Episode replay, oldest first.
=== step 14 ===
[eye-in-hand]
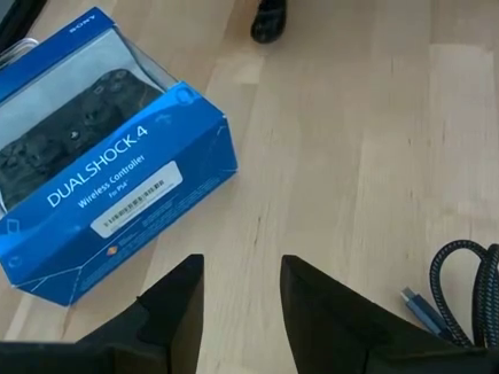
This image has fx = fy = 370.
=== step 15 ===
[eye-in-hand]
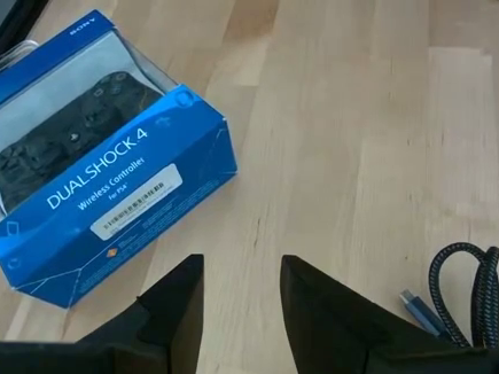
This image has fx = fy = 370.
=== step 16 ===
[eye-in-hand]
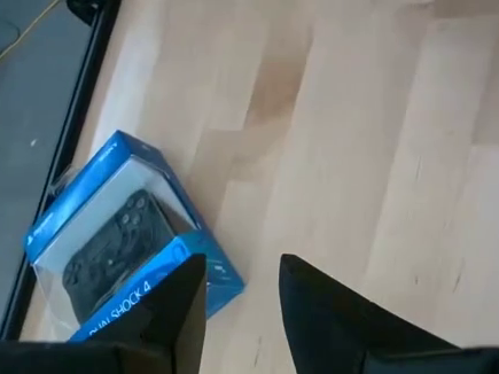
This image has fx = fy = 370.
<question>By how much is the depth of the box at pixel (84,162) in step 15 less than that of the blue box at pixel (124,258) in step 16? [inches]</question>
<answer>3.8 inches</answer>
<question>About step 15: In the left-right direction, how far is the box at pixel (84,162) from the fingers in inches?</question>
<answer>3.7 inches to the left</answer>
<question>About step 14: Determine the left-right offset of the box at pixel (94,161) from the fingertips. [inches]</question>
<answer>3.4 inches to the left</answer>
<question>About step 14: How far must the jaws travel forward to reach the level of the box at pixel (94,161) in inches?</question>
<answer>5.8 inches</answer>
